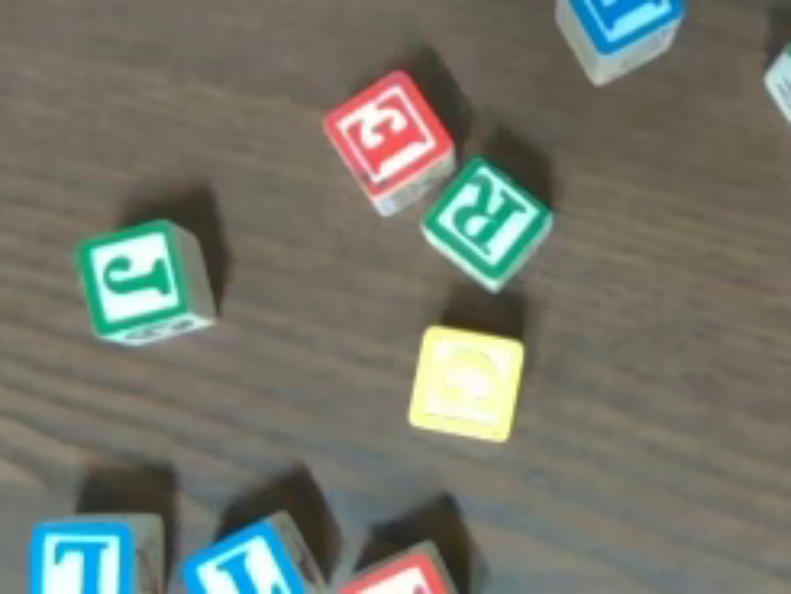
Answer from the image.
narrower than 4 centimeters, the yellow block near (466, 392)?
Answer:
yes
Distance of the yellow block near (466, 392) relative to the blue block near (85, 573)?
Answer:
12.5 centimeters
